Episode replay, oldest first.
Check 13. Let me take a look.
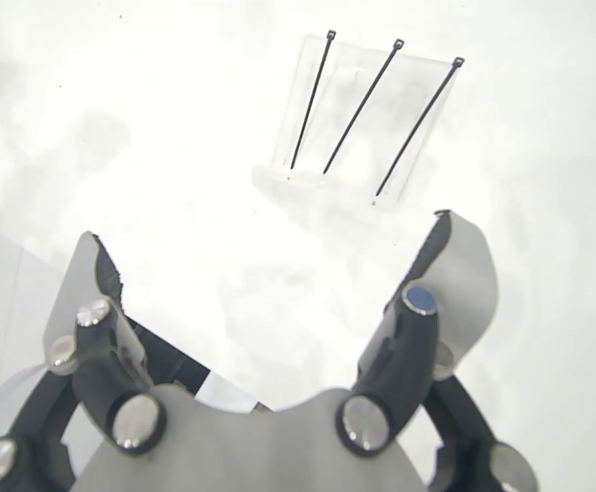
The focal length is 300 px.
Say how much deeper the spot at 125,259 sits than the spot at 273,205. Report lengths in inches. About 1.8 inches.
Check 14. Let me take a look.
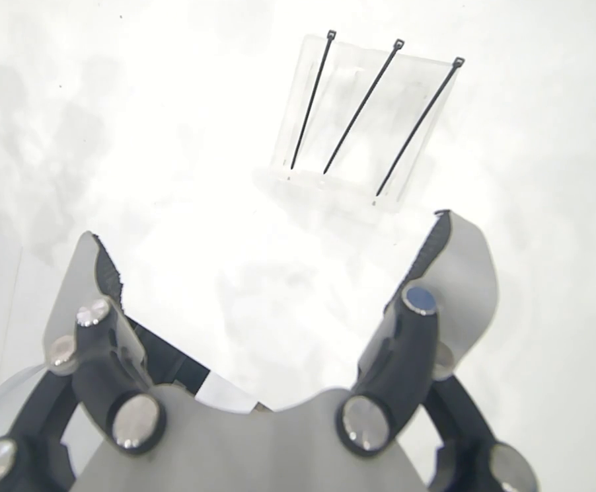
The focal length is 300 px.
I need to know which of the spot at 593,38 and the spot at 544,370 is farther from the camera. The spot at 544,370.
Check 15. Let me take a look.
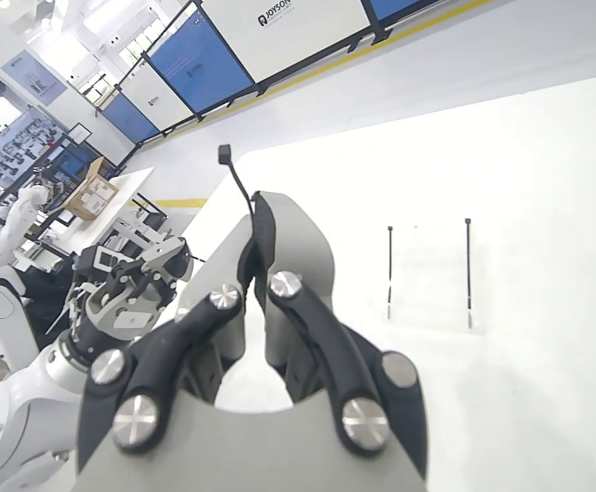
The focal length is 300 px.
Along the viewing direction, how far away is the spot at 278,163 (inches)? About 26.2 inches.
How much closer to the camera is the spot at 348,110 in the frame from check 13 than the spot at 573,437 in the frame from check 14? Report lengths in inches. 2.3 inches.
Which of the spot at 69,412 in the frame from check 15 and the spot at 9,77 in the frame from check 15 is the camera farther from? The spot at 9,77 in the frame from check 15.
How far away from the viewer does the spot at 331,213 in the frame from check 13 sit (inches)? About 9.6 inches.
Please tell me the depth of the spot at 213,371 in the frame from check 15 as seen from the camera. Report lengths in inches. About 3.4 inches.
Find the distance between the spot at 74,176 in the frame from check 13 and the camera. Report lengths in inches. About 10.8 inches.
